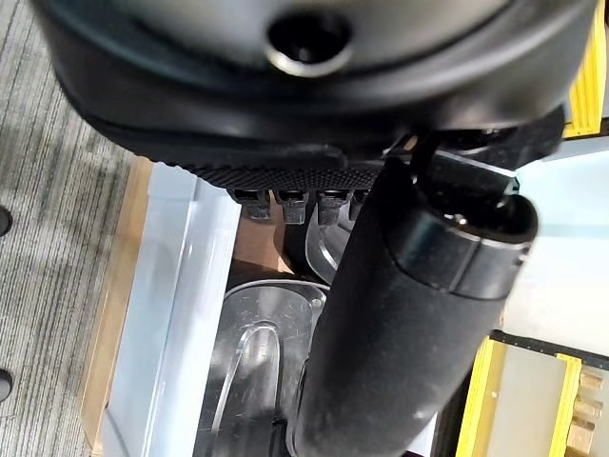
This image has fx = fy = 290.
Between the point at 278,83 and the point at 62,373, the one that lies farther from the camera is the point at 62,373.
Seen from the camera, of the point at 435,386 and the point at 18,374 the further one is the point at 18,374.
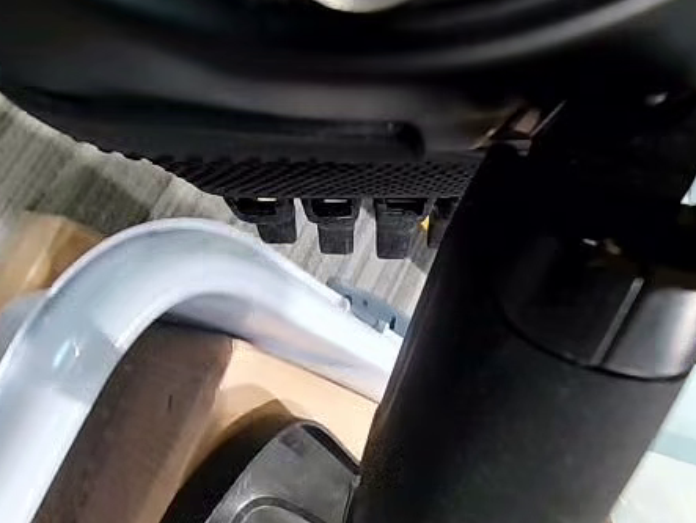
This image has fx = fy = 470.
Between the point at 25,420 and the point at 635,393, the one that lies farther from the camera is the point at 25,420.
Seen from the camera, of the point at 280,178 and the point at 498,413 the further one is the point at 280,178.
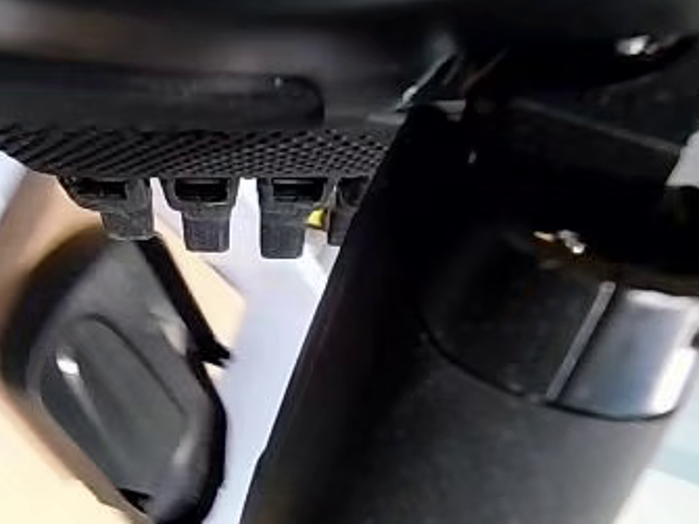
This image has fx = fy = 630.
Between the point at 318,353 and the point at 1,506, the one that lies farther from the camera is the point at 1,506.
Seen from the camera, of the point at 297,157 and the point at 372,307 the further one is the point at 297,157.
